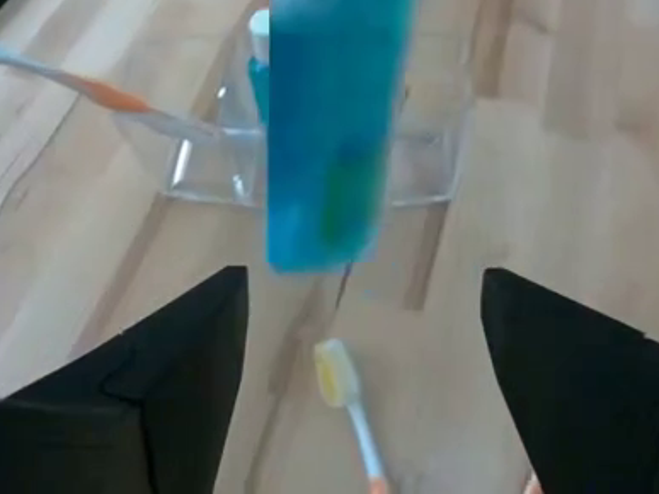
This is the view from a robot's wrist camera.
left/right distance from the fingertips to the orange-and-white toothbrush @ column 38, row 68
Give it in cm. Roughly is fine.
left by 13 centimeters
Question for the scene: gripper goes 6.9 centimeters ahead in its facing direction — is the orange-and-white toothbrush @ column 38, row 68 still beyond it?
yep
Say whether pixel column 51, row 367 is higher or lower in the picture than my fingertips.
lower
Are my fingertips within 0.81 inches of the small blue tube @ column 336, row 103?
nope
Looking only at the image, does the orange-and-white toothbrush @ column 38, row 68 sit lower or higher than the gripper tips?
higher
